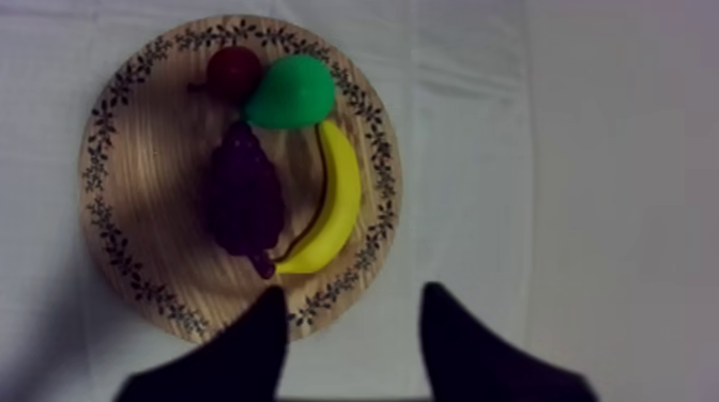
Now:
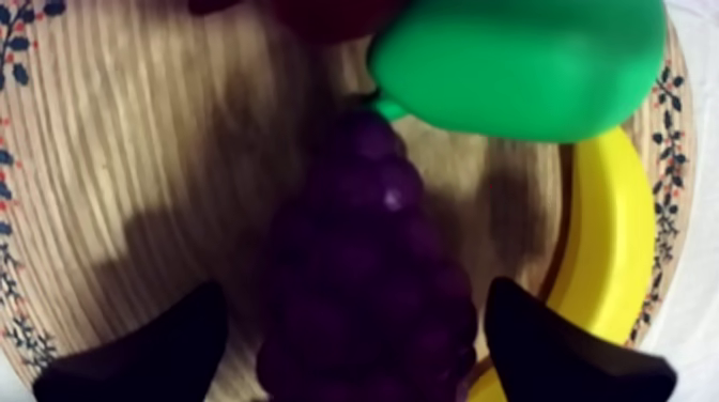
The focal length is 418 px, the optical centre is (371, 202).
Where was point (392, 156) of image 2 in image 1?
[250, 134]
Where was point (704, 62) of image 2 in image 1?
[395, 101]
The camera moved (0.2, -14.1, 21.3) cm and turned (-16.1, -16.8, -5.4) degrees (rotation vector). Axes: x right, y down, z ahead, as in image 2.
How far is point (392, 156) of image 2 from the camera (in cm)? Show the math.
Match in image 1: (250, 134)
Lens distortion: small
With the camera's turn undone = (250, 134) rotated by (16.1, 16.8, 5.4) degrees = (384, 3)
Shift in y = 3 - 156 = -153 px
Pixels from centre = 3 - 202 = -199 px
Depth = (focal length × move down - pixels from centre × move ahead) / shift = (418 × (-14.1) - (-199) × 21.3) / (-153) = (-5893.8 - (-4238.7)) / (-153) = -1655.1 / (-153) = 10.8 cm
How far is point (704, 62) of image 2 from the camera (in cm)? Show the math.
Match in image 1: (395, 101)
Lens distortion: too large to triangulate
Depth by eye ≈ 13.8 cm
